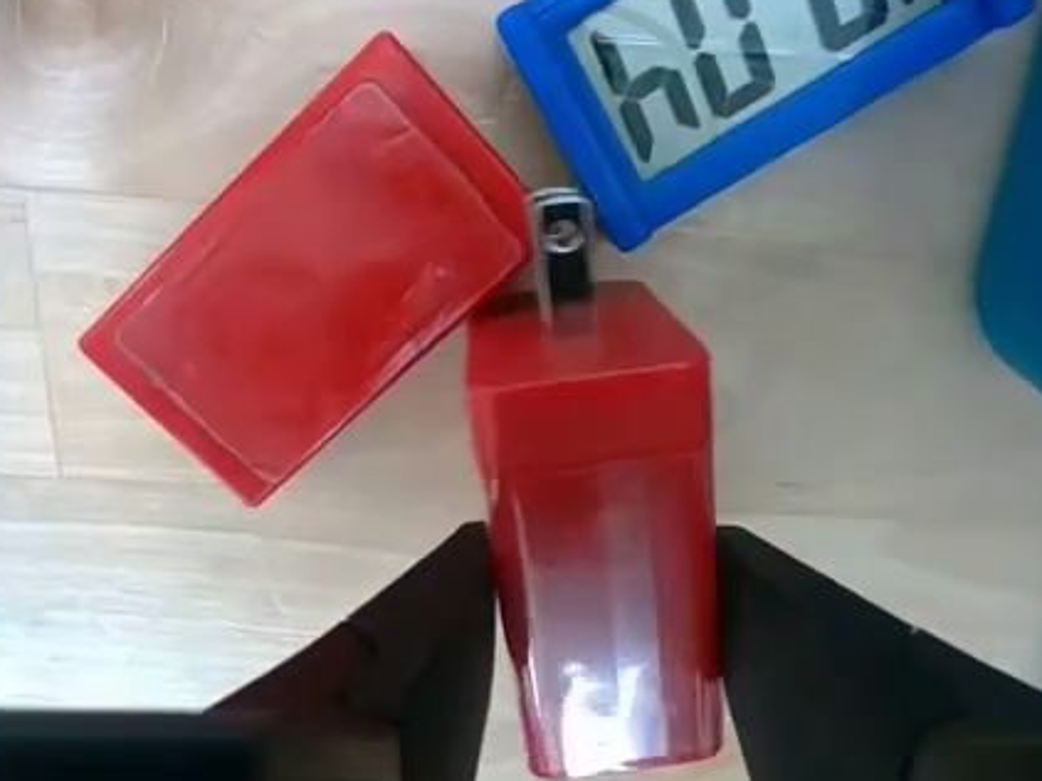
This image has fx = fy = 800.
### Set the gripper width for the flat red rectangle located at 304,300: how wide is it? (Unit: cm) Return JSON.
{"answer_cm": 3.4}

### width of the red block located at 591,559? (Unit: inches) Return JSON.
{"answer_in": 1.0}

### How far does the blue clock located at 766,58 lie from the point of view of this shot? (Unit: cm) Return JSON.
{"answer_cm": 10.9}

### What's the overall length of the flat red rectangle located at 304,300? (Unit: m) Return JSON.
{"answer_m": 0.063}

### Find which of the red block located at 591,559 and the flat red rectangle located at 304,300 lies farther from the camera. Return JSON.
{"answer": "flat red rectangle"}

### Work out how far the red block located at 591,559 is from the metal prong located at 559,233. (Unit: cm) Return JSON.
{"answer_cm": 4.5}

